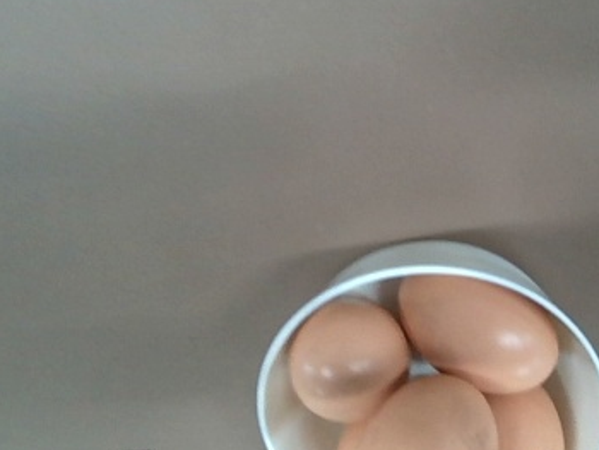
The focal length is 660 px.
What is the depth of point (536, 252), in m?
0.25
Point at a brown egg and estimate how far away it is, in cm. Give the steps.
Pixel: (483, 334)
Edges: (398, 293), (553, 367)
Apparent size = √((553 - 398)² + (367 - 293)²) = 172 px
Actual size ≈ 5.8 cm
Depth = focal length × actual size / apparent size = 660 × 5.8 / 172 = 22.3 cm
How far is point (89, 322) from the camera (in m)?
0.27
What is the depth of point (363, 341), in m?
0.22
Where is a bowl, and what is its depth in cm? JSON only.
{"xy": [300, 440], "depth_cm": 24.7}
